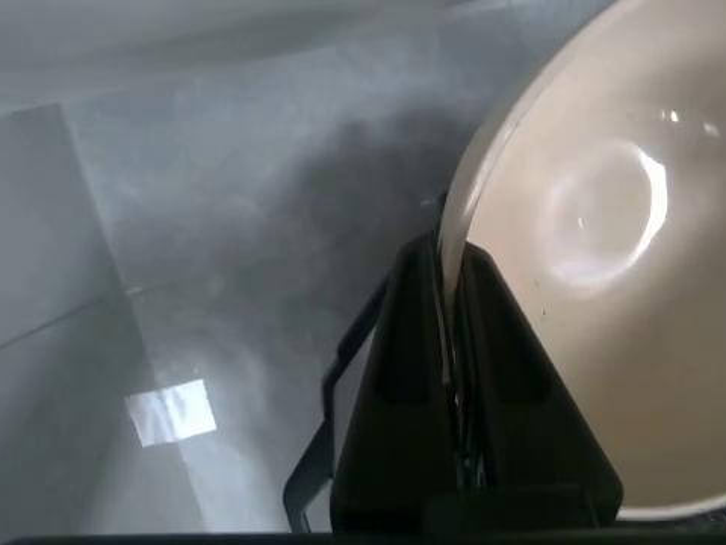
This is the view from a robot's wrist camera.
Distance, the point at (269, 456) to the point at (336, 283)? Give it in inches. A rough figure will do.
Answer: 11 inches
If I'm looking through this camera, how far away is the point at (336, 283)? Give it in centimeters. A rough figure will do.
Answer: 67 centimeters from the camera.
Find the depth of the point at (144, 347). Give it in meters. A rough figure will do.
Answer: 0.69 meters from the camera.
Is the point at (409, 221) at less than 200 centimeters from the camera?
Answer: Yes
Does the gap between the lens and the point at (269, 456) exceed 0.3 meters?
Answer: Yes
